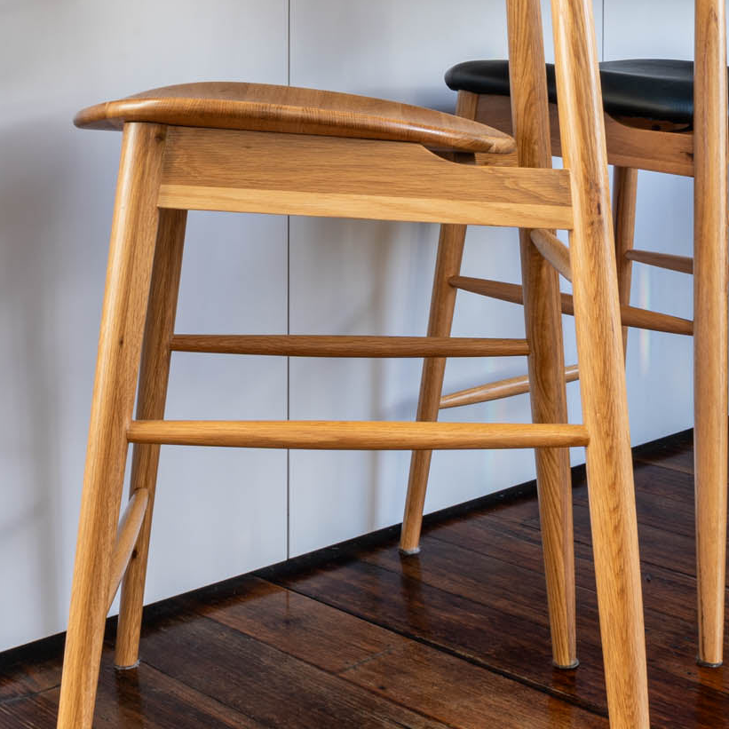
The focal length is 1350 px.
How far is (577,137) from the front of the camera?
3.26ft

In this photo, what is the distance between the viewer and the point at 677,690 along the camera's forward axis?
4.38ft

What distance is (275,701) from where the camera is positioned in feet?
4.28

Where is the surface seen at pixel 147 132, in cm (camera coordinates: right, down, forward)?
(-15, -16, 94)

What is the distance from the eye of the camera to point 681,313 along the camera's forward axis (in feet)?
7.31

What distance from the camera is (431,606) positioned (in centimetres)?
155

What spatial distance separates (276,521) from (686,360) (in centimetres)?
91

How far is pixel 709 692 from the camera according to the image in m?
1.33

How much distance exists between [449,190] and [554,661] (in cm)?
61

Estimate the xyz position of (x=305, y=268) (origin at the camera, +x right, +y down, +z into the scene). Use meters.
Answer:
(-0.07, -0.12, 1.64)

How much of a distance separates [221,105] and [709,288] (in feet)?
2.14

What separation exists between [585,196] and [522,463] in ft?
3.39

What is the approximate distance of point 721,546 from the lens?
54.7 inches

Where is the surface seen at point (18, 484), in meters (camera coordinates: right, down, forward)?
(-0.35, 0.12, 1.39)

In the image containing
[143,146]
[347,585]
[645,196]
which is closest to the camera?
[143,146]

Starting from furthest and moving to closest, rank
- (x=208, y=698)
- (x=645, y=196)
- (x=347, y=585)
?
(x=645, y=196) > (x=347, y=585) > (x=208, y=698)

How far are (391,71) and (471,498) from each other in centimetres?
61

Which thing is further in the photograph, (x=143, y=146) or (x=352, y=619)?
(x=352, y=619)

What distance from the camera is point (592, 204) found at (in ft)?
3.23

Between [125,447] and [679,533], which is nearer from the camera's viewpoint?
[125,447]

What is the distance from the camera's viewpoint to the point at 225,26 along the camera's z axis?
58.4 inches

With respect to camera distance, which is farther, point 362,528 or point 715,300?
point 362,528

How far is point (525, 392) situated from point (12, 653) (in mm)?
702
